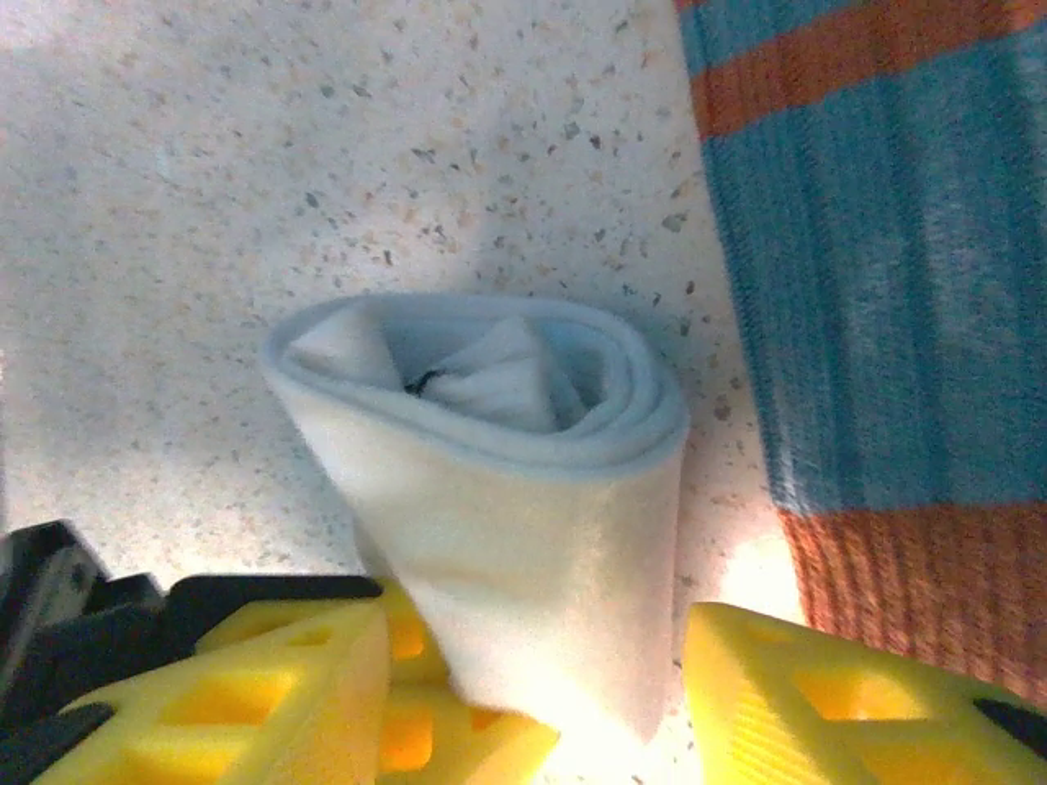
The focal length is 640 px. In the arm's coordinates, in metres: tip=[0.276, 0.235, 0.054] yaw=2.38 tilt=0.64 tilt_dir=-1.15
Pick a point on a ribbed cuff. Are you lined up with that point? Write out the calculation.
Ribbed cuff: pixel (939, 584)
Spot straight below the gripper: (559, 615)
Offset right in the image: about 0.048 m
Offset up in the image: about 0.009 m
Image right, in the arm's axes = (cos(yaw), sin(yaw)) = (cos(2.38), sin(2.38)) = (-0.724, 0.690)
Image up, in the arm's axes = (-sin(yaw), cos(yaw)) = (-0.690, -0.724)
Move = offset right * image right + offset up * image up = 0.048 * (-0.724, 0.690) + 0.009 * (-0.690, -0.724) = (-0.041, 0.027) m
New position = tip + move = (0.276, 0.235) + (-0.041, 0.027) = (0.235, 0.262) m
Distance to move = sqrt((-0.041)^2 + 0.027^2) = 0.049 m
Lined up (within 0.02 m)? 0.049 >= 0.02, so no
